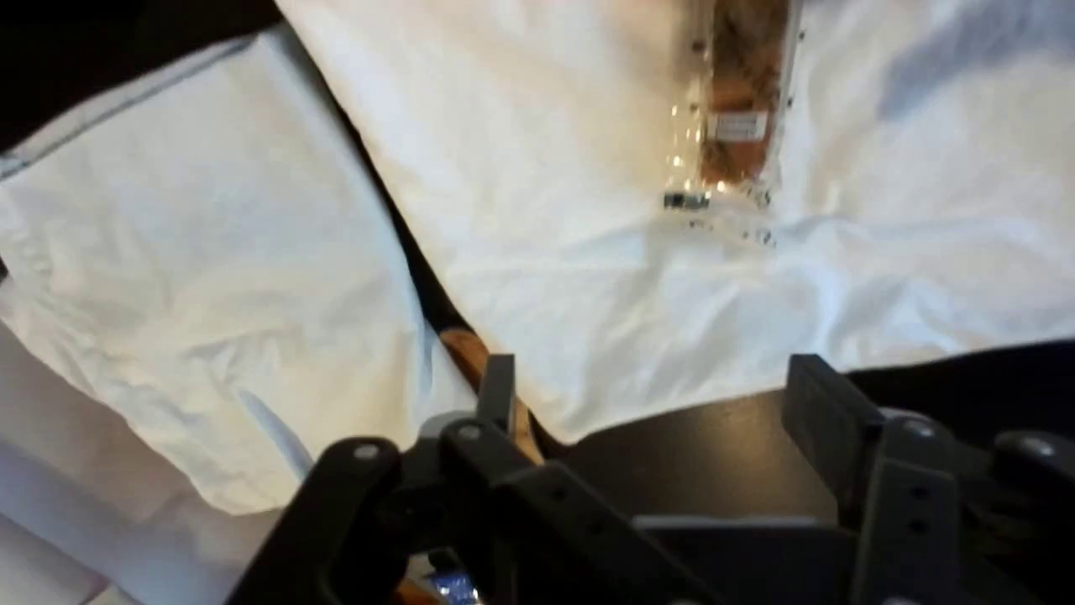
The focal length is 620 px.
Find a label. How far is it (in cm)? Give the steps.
Pixel: (736, 127)
Endpoints: (708, 126), (766, 126)
Size in the image = 766 − 708 = 58 px
True size ≈ 2.1 cm
Depth = focal length × true size ÷ size in the image = 620 × 2.1 ÷ 58 = 22.4 cm
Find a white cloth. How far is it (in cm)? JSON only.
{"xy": [901, 265], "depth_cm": 26.3}
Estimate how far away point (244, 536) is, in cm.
162.9
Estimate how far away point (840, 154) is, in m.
0.240
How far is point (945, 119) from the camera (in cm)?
22.0
